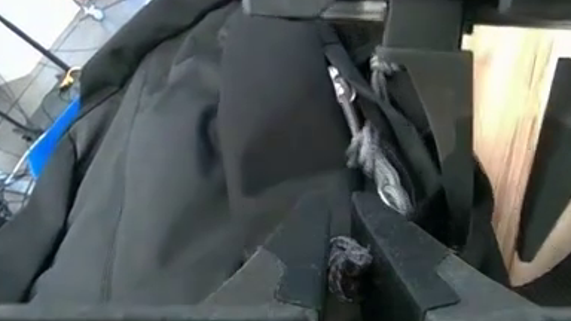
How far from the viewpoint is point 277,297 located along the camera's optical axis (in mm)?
63

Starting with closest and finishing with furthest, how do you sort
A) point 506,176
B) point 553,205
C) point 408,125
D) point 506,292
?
point 506,292
point 553,205
point 408,125
point 506,176

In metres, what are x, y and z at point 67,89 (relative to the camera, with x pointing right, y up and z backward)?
(-1.530, 0.499, -3.378)

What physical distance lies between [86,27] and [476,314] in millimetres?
4446

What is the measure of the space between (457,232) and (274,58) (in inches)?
4.82

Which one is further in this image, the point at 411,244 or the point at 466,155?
the point at 466,155

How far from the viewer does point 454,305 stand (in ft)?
0.199

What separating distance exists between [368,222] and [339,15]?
0.091 m

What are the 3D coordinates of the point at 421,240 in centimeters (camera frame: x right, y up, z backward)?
(2.3, -1.3, -8.2)

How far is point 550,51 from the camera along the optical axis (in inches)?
10.38

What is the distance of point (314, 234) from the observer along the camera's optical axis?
0.084 m

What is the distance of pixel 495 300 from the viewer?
6.2cm

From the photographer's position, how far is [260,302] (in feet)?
0.201

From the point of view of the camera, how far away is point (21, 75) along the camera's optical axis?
3731 millimetres

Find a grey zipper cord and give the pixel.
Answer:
(371, 147)

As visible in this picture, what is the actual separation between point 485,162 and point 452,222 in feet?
0.288

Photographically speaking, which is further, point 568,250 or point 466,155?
point 568,250

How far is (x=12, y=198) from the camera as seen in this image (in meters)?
3.094
